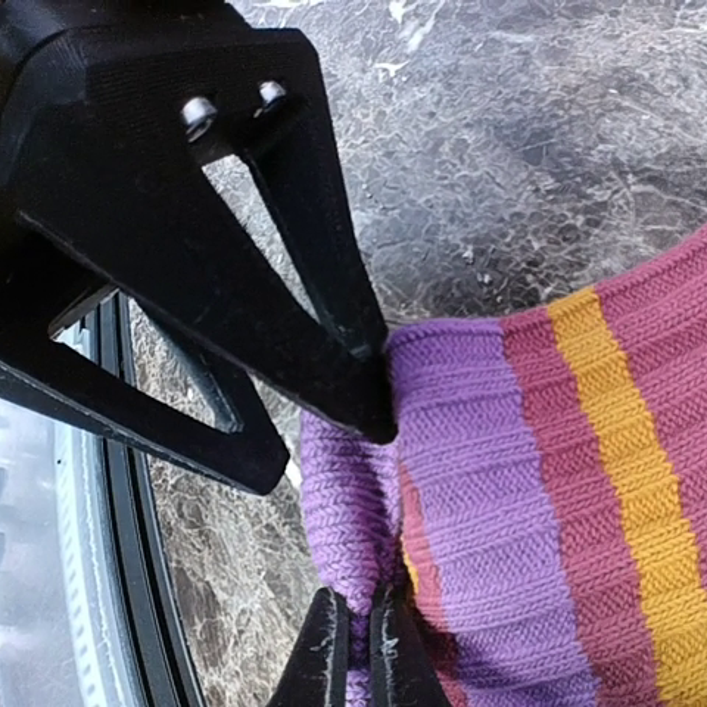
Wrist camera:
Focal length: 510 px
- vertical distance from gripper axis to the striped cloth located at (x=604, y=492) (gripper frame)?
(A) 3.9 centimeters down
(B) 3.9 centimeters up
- (B) 3.9 centimeters up
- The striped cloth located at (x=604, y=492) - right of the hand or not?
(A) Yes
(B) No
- (A) Yes
